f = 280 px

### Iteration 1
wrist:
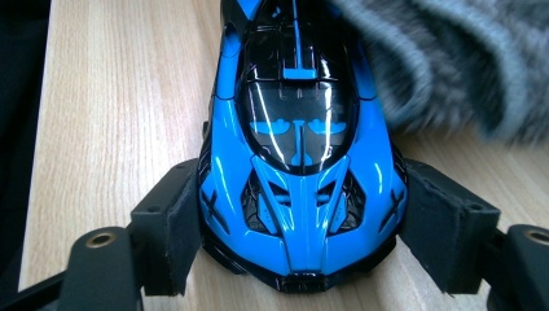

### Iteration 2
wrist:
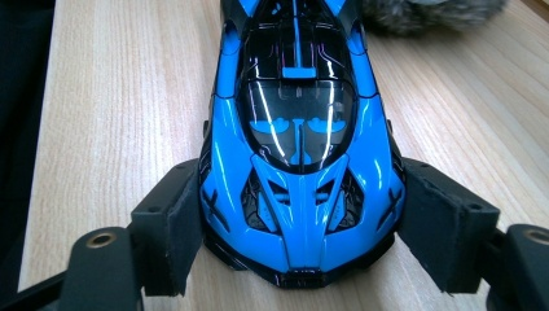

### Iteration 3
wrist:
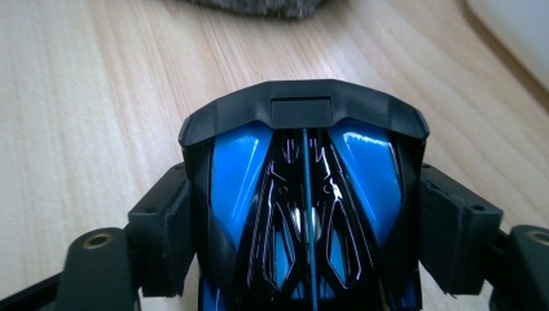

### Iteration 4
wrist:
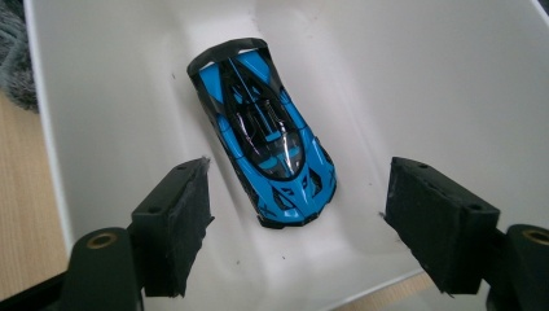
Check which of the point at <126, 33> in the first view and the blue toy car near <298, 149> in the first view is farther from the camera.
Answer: I'd go with the point at <126, 33> in the first view.
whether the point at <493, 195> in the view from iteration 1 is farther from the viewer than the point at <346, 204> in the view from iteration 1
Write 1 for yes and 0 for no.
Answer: 1
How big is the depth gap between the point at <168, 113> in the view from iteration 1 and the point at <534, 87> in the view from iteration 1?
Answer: It's 51 mm farther away.
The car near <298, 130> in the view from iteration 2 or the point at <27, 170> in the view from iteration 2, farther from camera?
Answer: The point at <27, 170> in the view from iteration 2 is further.
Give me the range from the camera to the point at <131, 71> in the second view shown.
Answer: 141 mm, roughly.
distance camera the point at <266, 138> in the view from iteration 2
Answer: Around 81 mm.
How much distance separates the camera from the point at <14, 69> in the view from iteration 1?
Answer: Depth: 194 mm.
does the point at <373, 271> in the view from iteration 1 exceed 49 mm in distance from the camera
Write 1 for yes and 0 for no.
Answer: 1
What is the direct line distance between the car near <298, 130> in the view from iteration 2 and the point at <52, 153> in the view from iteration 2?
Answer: They're about 107 mm apart.
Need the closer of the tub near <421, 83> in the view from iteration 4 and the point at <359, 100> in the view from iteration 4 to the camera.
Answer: Pretty sure it's the tub near <421, 83> in the view from iteration 4.
